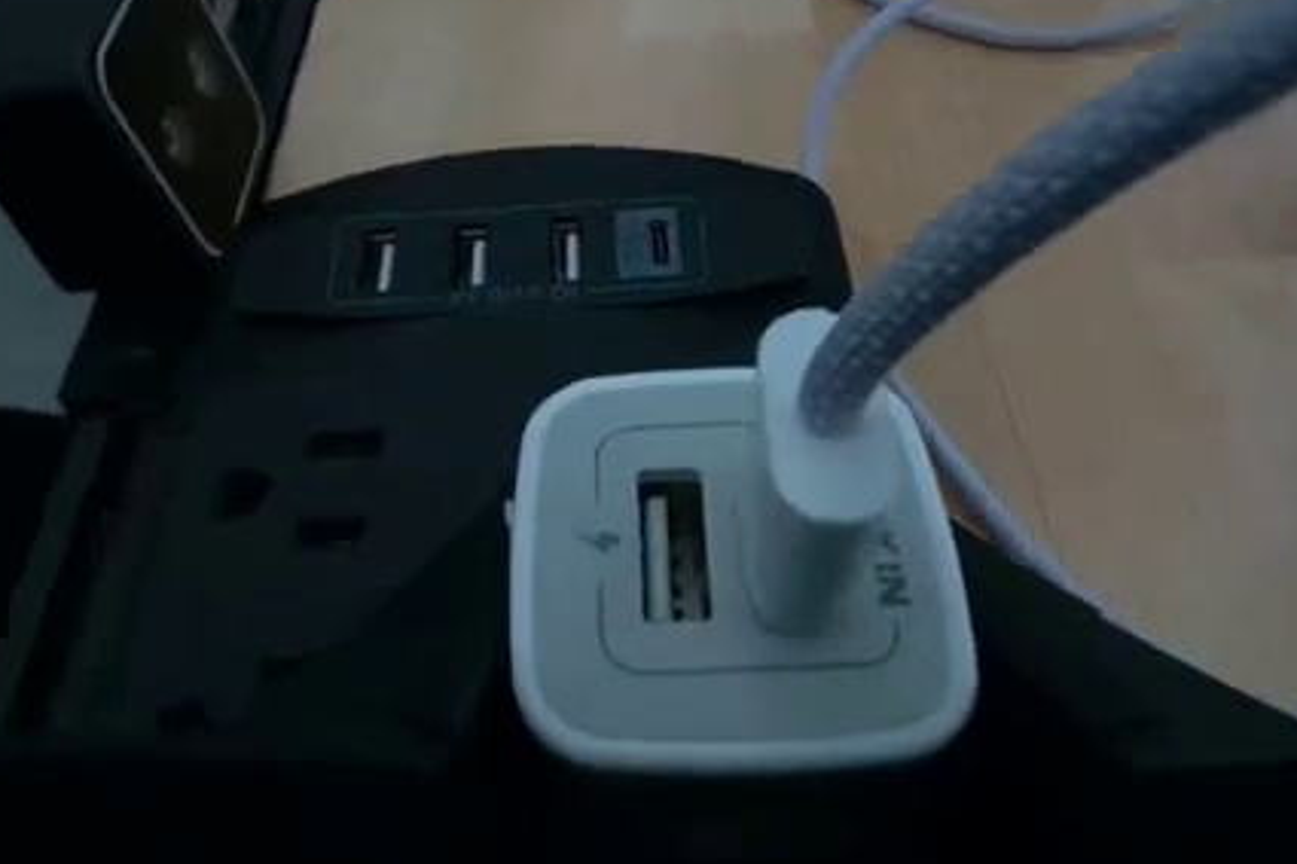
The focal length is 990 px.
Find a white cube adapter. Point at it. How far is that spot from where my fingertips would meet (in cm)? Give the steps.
Where the fingertips would meet: at (699, 525), depth: about 10.9 cm
White cube adapter: at (746, 569), depth: about 7.8 cm
Ahead = object depth - fingertip depth = 7.8 - 10.9 = -3.1 cm
Right of the fingertips: about 0.1 cm
Down from the fingertips: about -0.2 cm
Total distance = sqrt(ahead^2 + right^2 + down^2) = sqrt((-3.1)^2 + 0.1^2 + (-0.2)^2) = 3.1 cm
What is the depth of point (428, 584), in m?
0.079
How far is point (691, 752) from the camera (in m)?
0.070
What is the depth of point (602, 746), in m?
0.070
